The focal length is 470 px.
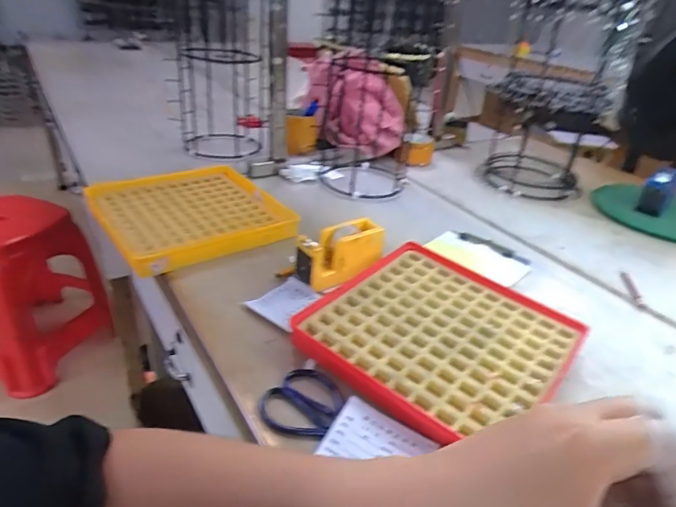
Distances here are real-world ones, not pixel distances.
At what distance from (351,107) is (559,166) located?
48.0 centimetres

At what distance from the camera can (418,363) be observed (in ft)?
1.678

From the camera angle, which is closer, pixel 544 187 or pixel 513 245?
pixel 513 245

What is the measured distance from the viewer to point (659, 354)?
1.982 feet

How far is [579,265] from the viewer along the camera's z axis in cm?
76.4

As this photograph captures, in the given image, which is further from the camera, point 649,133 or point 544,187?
point 649,133

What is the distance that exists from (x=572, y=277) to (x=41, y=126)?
8.385 feet

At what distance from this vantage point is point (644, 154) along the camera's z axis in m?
1.249

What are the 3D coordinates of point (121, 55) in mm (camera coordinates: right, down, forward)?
(-867, -796, 1881)

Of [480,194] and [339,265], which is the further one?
[480,194]

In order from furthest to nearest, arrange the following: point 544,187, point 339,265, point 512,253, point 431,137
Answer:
point 431,137, point 544,187, point 512,253, point 339,265

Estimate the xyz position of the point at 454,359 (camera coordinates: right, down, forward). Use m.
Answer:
(0.129, 0.118, 0.522)

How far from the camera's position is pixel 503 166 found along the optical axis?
107.2 centimetres

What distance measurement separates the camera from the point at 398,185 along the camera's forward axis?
37.49 inches

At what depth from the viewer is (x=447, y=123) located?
3.980 feet

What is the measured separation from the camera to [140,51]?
1791 mm

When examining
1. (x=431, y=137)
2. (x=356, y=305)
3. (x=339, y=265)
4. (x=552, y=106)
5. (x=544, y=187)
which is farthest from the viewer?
(x=431, y=137)

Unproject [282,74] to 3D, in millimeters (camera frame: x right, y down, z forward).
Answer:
(-110, -356, 933)

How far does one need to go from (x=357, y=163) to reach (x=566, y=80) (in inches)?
17.04

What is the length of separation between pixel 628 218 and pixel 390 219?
19.04 inches

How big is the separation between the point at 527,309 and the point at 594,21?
1.777ft

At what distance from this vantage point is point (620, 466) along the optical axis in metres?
0.180

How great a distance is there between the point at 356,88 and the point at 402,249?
50.6cm
